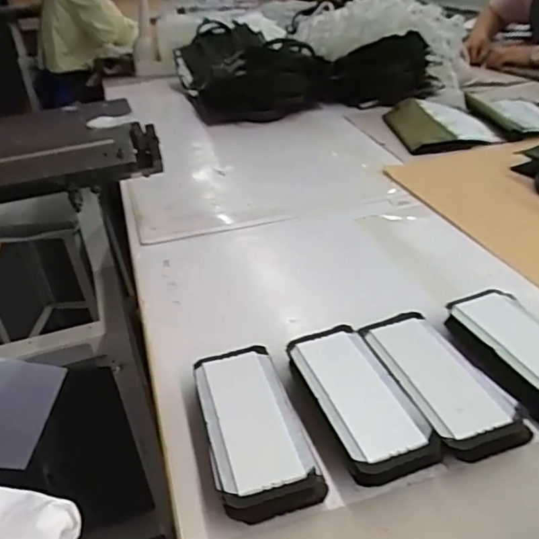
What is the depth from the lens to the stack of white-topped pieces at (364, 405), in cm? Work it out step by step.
Edges: (324, 330), (403, 476)
Actual span across the line of sight ≈ 15.0 cm
Span in the image = sqrt((403 - 324)^2 + (476 - 330)^2) = 166 px
Focal length ≈ 530 px
Distance = focal length * actual span / span in the image = 530 * 15.0 / 166 = 47.9 cm
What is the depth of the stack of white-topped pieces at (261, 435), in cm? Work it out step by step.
Edges: (226, 353), (280, 515)
Actual span across the line of sight ≈ 14.8 cm
Span in the image = sqrt((280 - 226)^2 + (515 - 353)^2) = 171 px
Distance = focal length * actual span / span in the image = 530 * 14.8 / 171 = 45.9 cm
